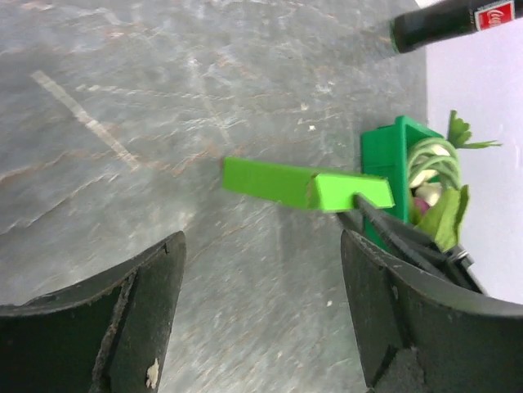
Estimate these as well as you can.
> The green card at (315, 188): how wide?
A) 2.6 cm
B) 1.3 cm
A
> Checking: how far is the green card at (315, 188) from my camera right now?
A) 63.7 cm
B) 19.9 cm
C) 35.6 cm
B
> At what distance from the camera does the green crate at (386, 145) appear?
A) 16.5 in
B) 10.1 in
A
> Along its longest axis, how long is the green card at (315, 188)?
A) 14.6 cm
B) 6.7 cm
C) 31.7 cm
A
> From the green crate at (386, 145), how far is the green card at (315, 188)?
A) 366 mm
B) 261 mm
B
